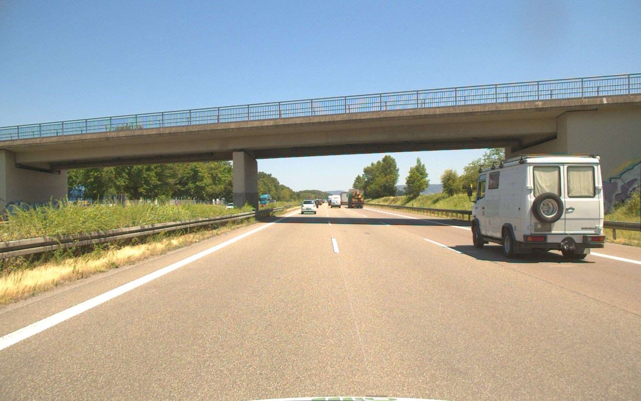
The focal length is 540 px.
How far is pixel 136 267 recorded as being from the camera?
12.4m

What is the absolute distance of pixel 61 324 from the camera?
6794 millimetres

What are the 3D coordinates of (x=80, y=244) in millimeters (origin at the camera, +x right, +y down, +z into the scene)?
(-5959, 1086, 13121)

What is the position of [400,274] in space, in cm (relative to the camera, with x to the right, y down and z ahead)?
(157, 155, 1137)

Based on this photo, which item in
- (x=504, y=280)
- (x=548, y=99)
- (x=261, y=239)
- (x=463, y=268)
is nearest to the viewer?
(x=504, y=280)

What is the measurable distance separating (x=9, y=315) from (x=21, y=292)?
1.71 m

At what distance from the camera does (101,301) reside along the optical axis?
826 cm

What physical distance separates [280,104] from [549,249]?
88.8 ft

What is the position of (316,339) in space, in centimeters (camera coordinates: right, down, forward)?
(-11, 151, 603)

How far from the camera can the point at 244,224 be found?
33.1 m

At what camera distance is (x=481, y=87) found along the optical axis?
109ft

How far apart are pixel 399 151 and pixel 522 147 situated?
9370mm

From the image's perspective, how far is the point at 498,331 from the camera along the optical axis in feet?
21.1

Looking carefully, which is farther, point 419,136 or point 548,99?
point 419,136

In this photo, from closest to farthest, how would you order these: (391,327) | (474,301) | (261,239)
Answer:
(391,327), (474,301), (261,239)

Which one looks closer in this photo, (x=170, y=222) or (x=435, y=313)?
(x=435, y=313)

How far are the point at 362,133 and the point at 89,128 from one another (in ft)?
73.0

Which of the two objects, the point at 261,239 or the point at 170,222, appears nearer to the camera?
the point at 170,222

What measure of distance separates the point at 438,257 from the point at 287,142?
2611 cm

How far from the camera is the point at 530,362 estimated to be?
5181 millimetres

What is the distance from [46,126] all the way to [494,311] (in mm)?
43460

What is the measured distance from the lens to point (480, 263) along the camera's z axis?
1334cm

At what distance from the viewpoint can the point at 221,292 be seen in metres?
9.06
